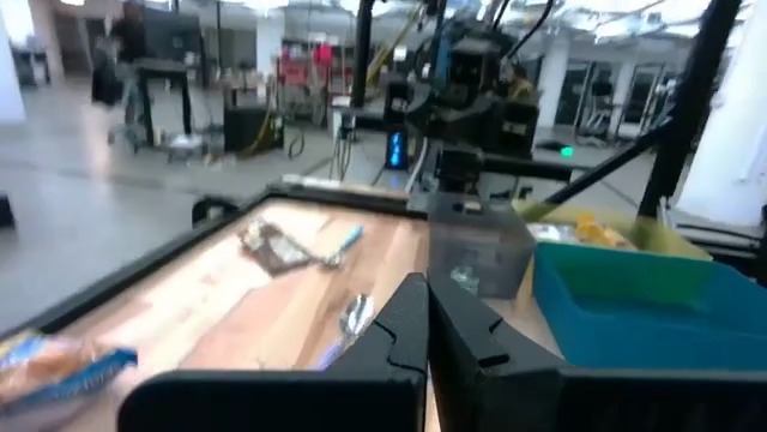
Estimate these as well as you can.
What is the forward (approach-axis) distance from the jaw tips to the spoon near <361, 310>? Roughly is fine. 0.29 m forward.
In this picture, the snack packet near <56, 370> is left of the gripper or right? I'd say left.
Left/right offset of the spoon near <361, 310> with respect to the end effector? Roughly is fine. Looks like 0.04 m to the left.
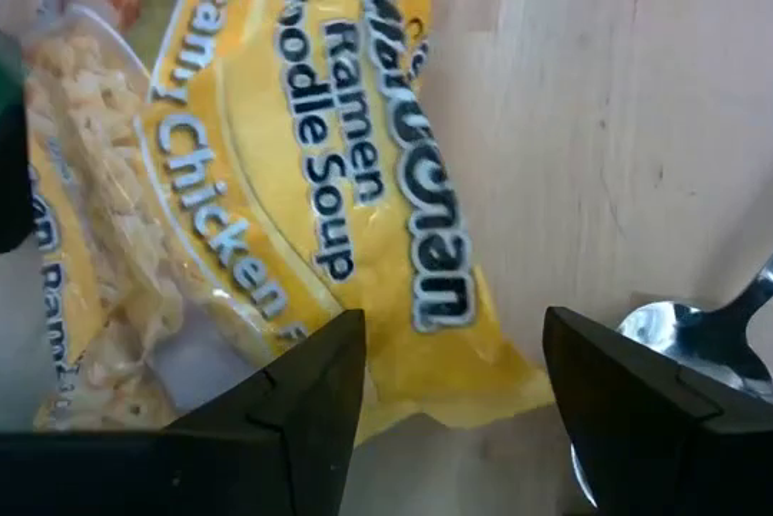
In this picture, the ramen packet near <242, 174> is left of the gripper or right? I'd say left.
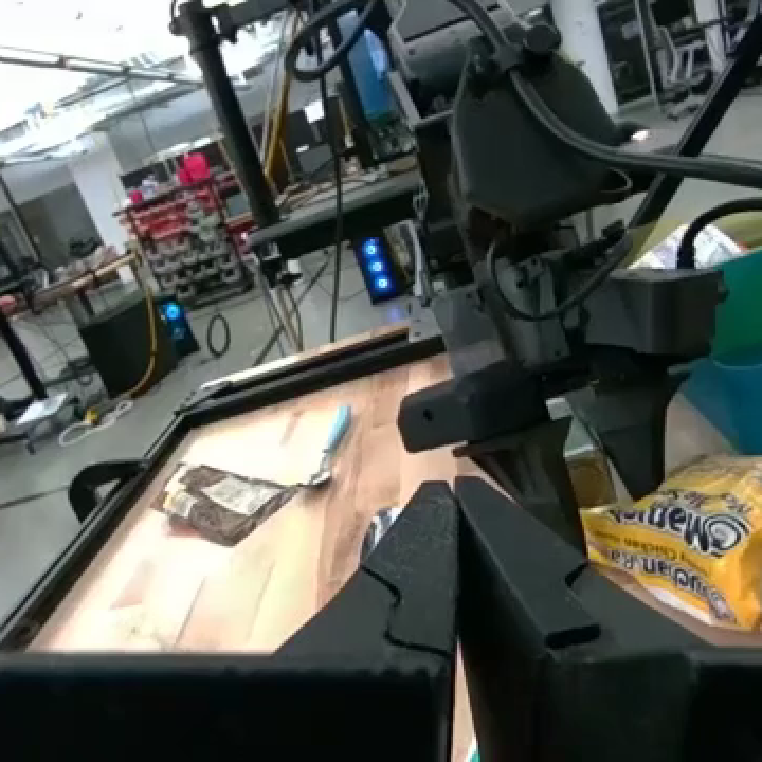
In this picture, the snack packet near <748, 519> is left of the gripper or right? I'd say right.
